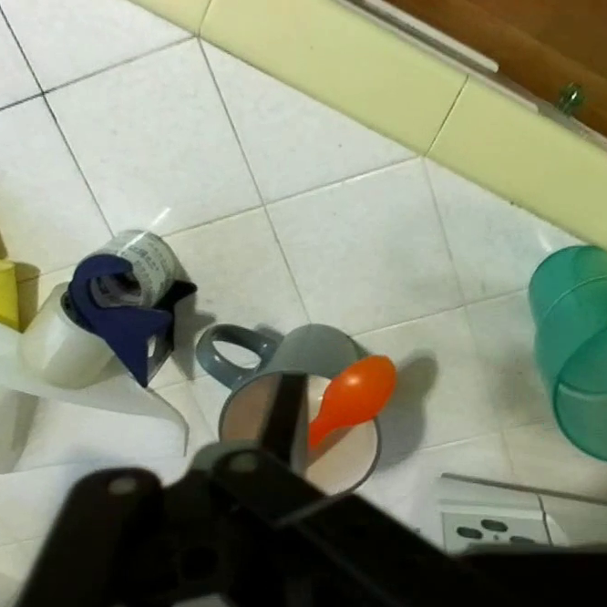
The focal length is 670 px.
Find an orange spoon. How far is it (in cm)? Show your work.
Pixel: (356, 395)
Edges: (336, 376), (360, 423)
Apparent size = √((360 - 336)² + (423 - 376)²) = 53 px
Real size ≈ 3.1 cm
Depth = focal length × real size / apparent size = 670 × 3.1 / 53 = 39.2 cm
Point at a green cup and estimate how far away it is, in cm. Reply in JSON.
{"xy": [595, 367], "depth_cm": 41.2}
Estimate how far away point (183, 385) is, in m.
0.509
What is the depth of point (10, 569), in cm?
61.2
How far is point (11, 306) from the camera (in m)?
0.464
